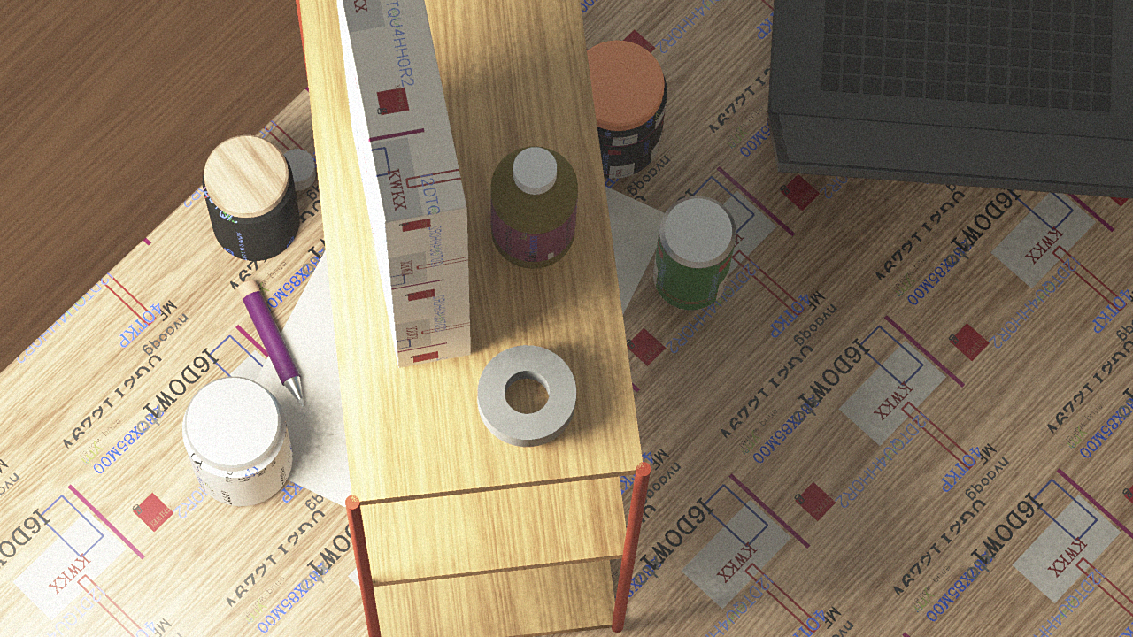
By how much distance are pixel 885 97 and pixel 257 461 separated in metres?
0.673

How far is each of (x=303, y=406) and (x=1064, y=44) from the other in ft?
2.520

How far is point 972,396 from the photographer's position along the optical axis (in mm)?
2764

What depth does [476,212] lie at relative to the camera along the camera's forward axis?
2270 mm

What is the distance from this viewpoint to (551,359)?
2216 mm

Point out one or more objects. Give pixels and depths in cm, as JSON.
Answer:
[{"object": "box", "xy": [409, 176], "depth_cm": 195.4}, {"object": "cap", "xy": [301, 168], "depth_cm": 279.4}]

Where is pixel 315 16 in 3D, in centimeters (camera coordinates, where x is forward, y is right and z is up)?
(231.6, -18.6, 22.4)

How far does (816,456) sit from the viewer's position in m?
2.743

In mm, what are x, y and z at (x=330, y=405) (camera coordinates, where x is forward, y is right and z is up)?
(2748, -207, -77)

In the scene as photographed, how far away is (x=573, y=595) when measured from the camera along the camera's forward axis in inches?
105.76

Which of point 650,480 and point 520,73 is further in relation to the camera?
point 650,480

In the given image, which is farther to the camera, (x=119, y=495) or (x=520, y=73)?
(x=119, y=495)

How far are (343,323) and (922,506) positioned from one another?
698 millimetres

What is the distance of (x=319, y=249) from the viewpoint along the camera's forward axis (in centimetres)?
279.4

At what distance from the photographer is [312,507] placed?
2.719 metres

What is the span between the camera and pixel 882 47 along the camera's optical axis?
2.853 m

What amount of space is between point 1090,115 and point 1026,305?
0.623ft

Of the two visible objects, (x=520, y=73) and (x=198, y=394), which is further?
(x=198, y=394)
